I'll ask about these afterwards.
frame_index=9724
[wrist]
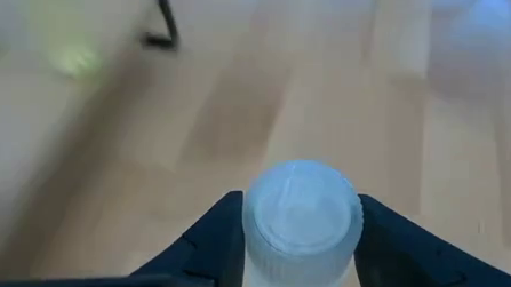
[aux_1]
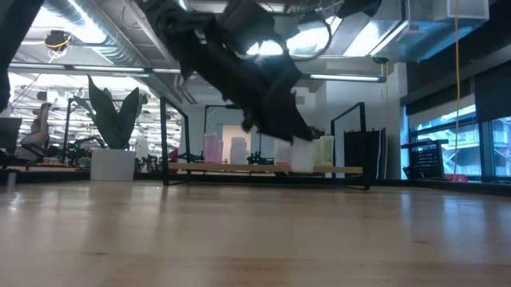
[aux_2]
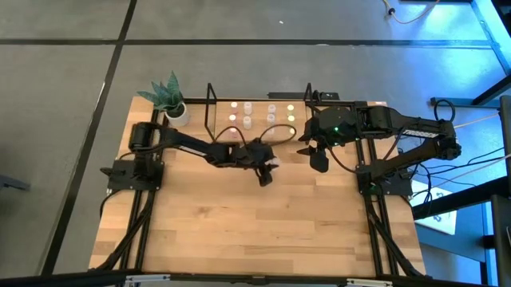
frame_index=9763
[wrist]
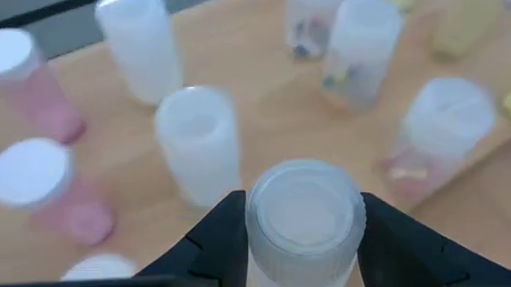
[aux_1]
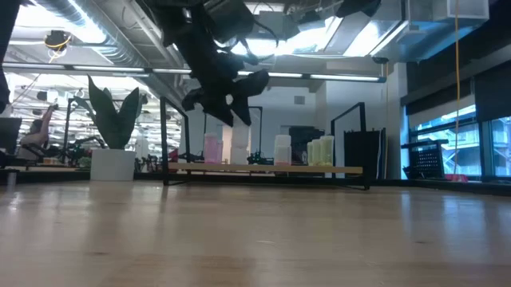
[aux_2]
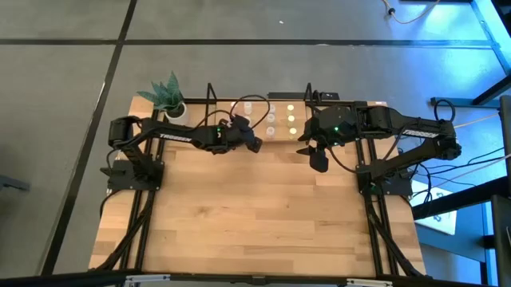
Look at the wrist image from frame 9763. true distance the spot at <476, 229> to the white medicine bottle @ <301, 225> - 19.8 centimetres
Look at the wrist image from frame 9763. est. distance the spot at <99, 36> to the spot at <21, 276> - 155.5 centimetres
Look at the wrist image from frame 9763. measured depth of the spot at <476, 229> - 23.4 centimetres
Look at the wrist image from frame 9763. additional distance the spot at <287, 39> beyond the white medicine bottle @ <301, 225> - 15.4 centimetres
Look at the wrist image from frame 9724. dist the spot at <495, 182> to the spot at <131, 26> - 23.3 centimetres
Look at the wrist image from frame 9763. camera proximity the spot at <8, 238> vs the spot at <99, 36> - the spot at <8, 238>
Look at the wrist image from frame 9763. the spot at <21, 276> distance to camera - 17.4 centimetres
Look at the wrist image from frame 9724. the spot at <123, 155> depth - 22.1 centimetres
